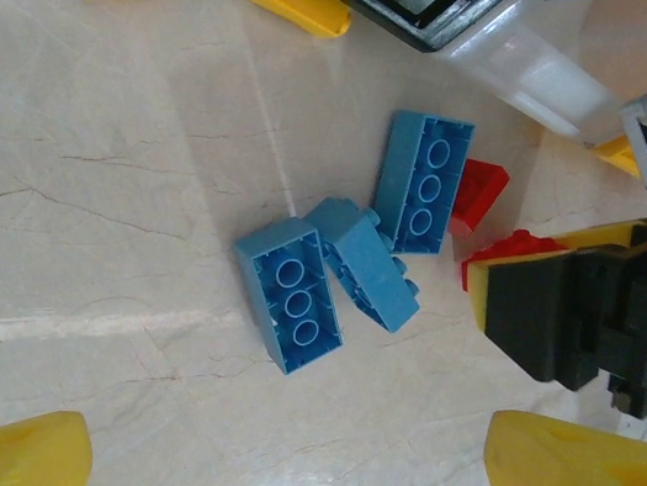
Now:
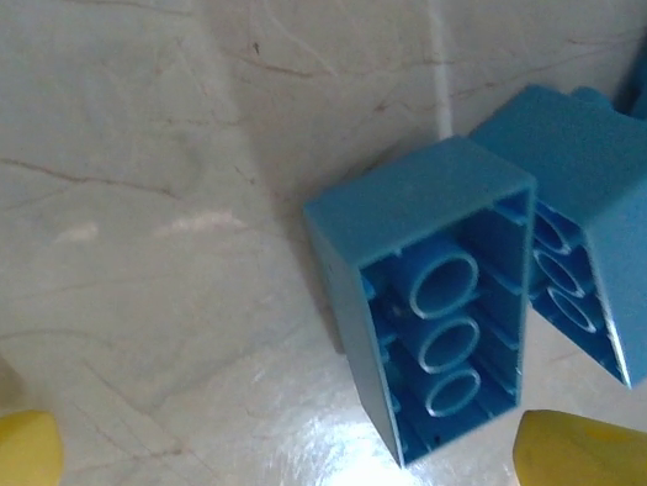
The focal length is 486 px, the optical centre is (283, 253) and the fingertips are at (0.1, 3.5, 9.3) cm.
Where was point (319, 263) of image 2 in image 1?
[242, 272]
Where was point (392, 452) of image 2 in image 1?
[279, 365]
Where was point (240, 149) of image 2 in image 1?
[208, 221]
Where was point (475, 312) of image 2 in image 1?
[312, 294]
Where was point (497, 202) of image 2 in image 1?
[303, 237]
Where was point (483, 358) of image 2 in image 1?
[321, 319]
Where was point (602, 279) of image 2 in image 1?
[352, 270]
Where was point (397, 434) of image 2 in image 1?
[280, 353]
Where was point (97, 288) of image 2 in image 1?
[148, 278]
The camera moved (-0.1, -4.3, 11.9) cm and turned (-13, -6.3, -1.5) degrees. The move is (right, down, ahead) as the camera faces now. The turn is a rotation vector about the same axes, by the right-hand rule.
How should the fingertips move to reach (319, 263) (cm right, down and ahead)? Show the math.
In image 1: (242, 272)
Lens distortion: small
Without the rotation = (242, 272) rotated by (13, 6.3, 1.5) degrees = (296, 160)
Parallax in y = 160 − 263 = -103 px
Pixels from centre = 160 − 253 = -93 px
Depth = (focal length × move down − pixels from centre × move ahead) / parallax = (486 × (-4.3) − (-93) × 11.9) / (-103) = (-2089.8 − (-1106.7)) / (-103) = -983.1 / (-103) = 9.5 cm
Right of the camera = (x − centre x) × depth / focal length = (319 − 283) × 9.5 / 486 = 0.7 cm
Down from the camera = (y − centre y) × depth / focal length = (263 − 253) × 9.5 / 486 = 0.2 cm
From the fingertips = (right, down, depth) − fingertips = (0.7, 0.2, 9.5) − (0.1, 3.5, 9.3) = (0.6, -3.3, 0.2) cm
Between the fingers? no
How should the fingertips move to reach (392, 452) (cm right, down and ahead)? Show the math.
In image 1: (279, 365)
Lens distortion: small
Without the rotation = (279, 365) rotated by (13, 6.3, 1.5) degrees = (331, 254)
Parallax in y = 254 − 452 = -198 px
Pixels from centre = 254 − 253 = 1 px
Depth = (focal length × move down − pixels from centre × move ahead) / parallax = (486 × (-4.3) − 1 × 11.9) / (-198) = (-2089.8 − 11.9) / (-198) = -2101.7 / (-198) = 10.6 cm
Right of the camera = (x − centre x) × depth / focal length = (392 − 283) × 10.6 / 486 = 2.4 cm
Down from the camera = (y − centre y) × depth / focal length = (452 − 253) × 10.6 / 486 = 4.3 cm
From the fingertips = (right, down, depth) − fingertips = (2.4, 4.3, 10.6) − (0.1, 3.5, 9.3) = (2.3, 0.8, 1.3) cm
Between the fingers? maybe
